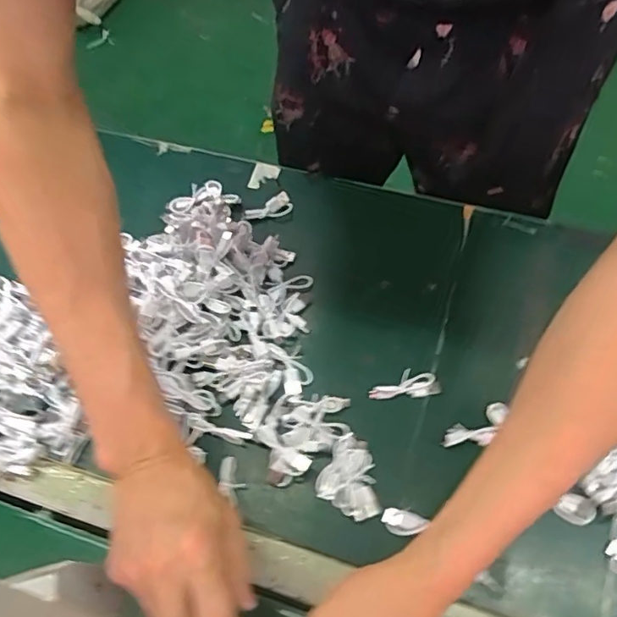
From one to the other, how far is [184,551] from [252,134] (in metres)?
1.67

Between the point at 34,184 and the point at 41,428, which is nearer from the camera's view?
the point at 34,184

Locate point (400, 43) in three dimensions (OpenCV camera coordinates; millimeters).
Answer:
(93, -264, 597)

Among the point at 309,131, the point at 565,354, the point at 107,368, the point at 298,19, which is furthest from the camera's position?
the point at 309,131

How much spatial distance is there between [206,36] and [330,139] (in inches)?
63.12

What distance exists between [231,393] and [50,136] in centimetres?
26.8

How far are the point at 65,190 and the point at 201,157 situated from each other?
1.156 ft

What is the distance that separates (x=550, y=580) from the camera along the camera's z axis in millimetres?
422

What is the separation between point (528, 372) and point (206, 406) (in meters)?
0.29

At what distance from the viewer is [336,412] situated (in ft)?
1.65

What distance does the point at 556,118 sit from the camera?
624mm

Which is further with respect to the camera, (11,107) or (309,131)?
(309,131)

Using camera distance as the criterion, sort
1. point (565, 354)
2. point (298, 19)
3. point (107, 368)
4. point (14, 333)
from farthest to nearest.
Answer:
point (298, 19) > point (14, 333) > point (107, 368) > point (565, 354)

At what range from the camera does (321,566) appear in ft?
1.45

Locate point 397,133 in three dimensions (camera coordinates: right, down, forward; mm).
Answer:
(102, -198, 667)

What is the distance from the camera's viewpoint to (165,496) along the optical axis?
356mm

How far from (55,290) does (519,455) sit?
0.31 metres

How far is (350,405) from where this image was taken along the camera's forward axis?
0.51m

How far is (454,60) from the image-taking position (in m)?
0.59

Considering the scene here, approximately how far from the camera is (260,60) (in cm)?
199.7

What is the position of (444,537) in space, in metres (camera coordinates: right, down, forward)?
(0.083, 0.141, 0.318)

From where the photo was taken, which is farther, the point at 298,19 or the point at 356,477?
the point at 298,19

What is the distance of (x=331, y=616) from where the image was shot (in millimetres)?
321
